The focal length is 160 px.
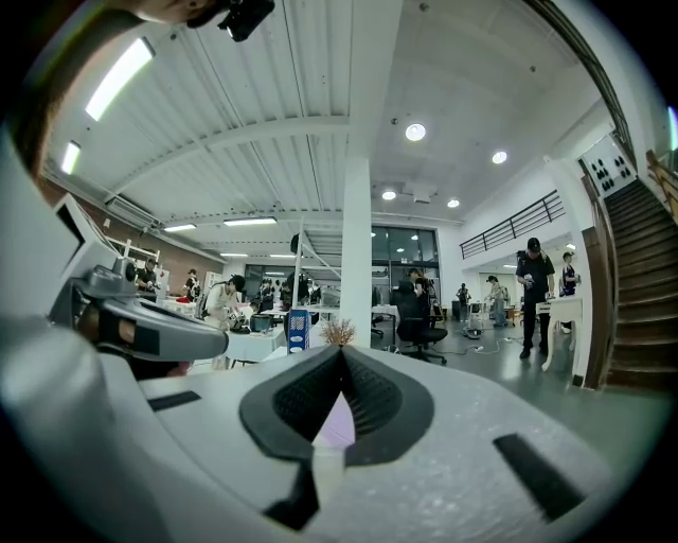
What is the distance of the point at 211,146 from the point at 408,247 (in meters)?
7.537

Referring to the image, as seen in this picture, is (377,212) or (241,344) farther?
(377,212)

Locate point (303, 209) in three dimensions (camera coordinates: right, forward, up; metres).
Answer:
(-0.784, 3.198, 1.176)

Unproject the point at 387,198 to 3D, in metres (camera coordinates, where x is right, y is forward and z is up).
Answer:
(1.889, 6.100, 2.720)

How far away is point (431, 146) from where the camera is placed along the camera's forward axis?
4.113 meters

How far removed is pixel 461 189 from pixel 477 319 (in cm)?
523.2

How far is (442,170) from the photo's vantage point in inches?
195.07

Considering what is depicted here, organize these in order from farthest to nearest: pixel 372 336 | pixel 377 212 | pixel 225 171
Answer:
pixel 377 212 > pixel 372 336 > pixel 225 171

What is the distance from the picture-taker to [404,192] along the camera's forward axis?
590.6 cm

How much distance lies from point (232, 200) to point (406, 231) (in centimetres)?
708.2

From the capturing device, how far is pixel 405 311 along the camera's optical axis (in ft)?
6.564

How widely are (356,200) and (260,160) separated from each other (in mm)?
1602

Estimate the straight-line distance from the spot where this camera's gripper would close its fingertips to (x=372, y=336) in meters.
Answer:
3.760

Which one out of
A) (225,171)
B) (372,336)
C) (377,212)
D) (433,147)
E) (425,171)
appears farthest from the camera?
(377,212)

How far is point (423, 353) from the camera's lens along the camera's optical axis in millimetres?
1768

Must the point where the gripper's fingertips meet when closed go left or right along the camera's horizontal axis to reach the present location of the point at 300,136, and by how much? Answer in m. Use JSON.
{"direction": "left", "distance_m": 0.474}

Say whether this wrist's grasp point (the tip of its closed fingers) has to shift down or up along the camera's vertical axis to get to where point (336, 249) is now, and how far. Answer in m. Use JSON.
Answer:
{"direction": "up", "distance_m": 0.292}

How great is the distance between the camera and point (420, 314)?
2.014m

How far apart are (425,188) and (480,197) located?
2425 millimetres

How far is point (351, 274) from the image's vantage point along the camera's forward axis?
4.320 feet

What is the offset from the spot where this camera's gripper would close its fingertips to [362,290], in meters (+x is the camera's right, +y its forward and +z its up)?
(0.186, 1.176, -0.147)

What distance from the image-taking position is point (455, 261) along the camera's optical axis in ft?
20.936

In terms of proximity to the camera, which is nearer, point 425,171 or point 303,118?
point 303,118

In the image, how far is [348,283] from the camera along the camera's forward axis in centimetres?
130.1

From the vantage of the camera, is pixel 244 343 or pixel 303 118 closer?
pixel 303 118

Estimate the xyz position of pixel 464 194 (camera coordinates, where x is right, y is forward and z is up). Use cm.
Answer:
(536.9, 557.3, 308.0)

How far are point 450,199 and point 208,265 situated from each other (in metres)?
10.446
